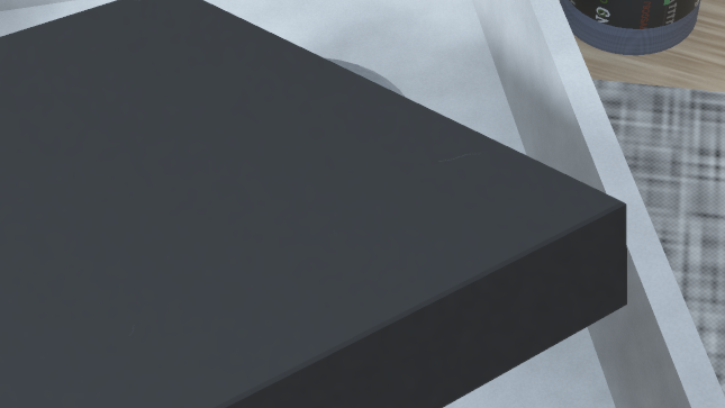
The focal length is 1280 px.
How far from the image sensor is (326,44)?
551mm

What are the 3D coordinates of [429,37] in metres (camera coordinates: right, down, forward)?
(0.029, -0.072, 0.551)

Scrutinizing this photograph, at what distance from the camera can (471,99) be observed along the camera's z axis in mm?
525

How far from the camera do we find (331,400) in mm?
282

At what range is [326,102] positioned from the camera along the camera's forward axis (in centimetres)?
38.8

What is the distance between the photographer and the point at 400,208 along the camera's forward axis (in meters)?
0.327

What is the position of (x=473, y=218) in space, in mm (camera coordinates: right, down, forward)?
(28, 4, 319)

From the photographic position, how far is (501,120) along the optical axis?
20.33 inches

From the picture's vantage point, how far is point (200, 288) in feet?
0.999

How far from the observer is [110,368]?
280 millimetres

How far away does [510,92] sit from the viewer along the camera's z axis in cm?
51.4

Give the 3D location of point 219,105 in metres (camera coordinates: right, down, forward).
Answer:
(-0.044, -0.030, 0.395)

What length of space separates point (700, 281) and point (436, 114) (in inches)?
5.76
